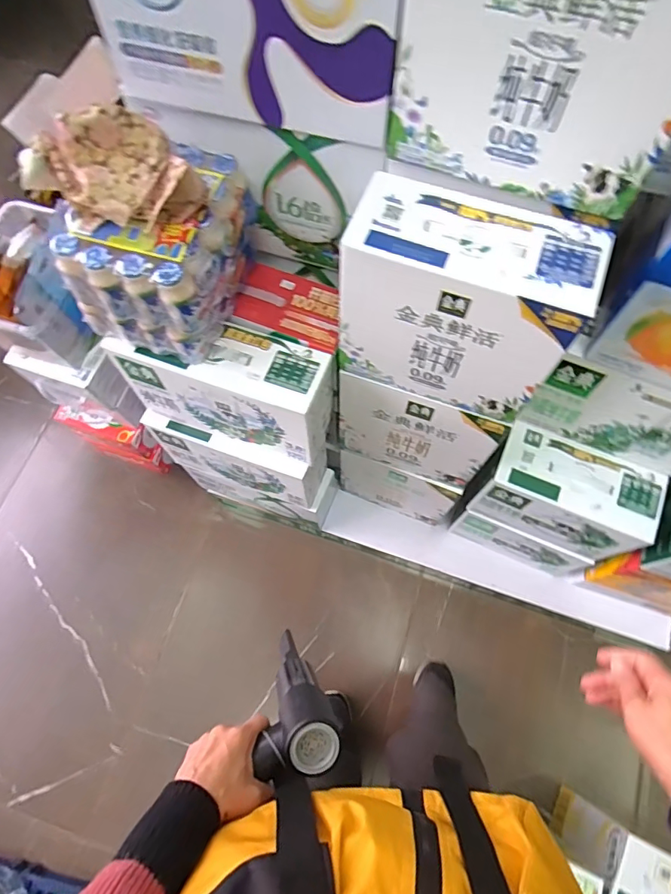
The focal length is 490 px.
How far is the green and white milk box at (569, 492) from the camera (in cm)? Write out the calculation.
Edge pixels: (495, 469), (657, 529)
True span: about 33.5 cm
Apparent span = sqrt((657 - 495)^2 + (529 - 469)^2) = 173 px
Depth = focal length * true span / apparent span = 490 * 33.5 / 173 = 94.9 cm
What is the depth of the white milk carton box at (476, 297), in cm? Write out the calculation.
Edge pixels: (339, 248), (595, 314)
True span: about 33.7 cm
Apparent span = sqrt((595 - 339)^2 + (314 - 248)^2) = 264 px
Depth = focal length * true span / apparent span = 490 * 33.7 / 264 = 62.5 cm
